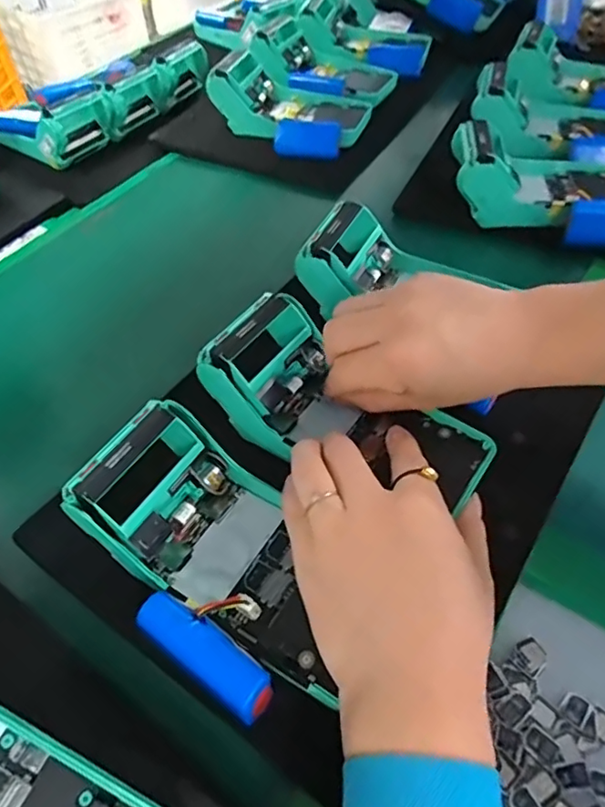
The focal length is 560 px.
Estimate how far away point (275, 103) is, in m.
0.578
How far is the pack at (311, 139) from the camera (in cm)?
58.5
